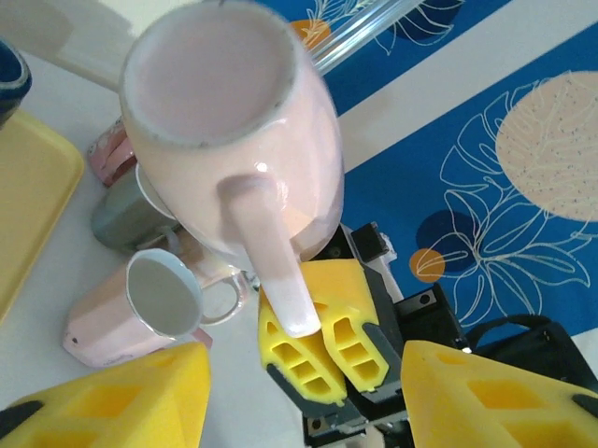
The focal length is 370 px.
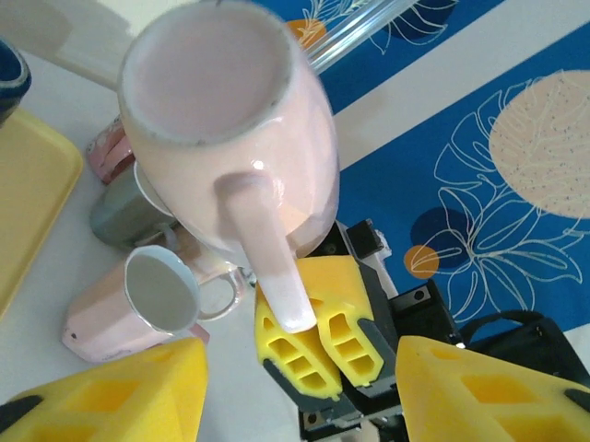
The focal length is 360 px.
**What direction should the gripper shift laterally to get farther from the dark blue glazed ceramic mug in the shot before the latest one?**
Right.

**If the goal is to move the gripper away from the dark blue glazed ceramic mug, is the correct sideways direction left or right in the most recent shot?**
Right.

